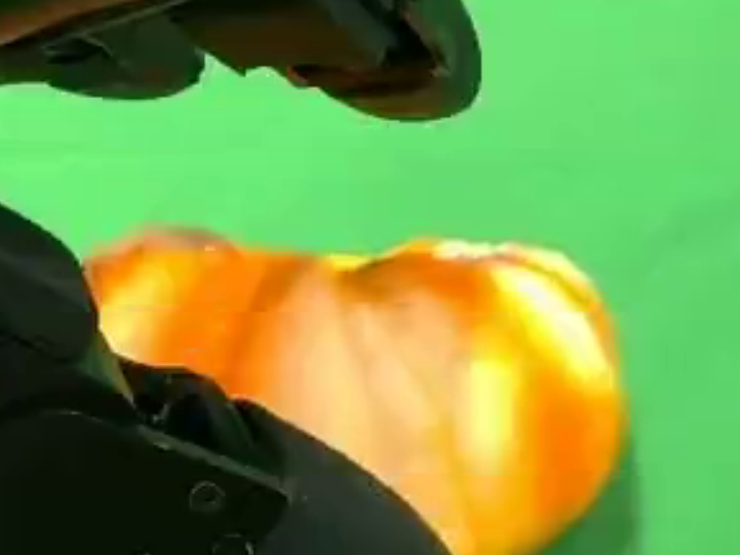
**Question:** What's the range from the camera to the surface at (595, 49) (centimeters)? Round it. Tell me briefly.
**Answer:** Approximately 35 cm.

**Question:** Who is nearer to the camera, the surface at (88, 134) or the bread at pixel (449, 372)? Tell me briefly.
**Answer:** The bread at pixel (449, 372) is in front.

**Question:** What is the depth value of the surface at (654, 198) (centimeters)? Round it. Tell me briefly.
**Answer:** 26 cm or so.

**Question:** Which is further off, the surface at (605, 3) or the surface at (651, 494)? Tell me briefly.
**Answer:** That would be the surface at (605, 3).

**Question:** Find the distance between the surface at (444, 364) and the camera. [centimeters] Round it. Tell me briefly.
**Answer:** The depth is 14 cm.

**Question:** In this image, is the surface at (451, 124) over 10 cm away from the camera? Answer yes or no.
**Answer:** Yes

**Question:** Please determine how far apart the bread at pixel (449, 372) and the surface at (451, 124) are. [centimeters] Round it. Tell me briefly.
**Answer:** My estimate is 18 cm.

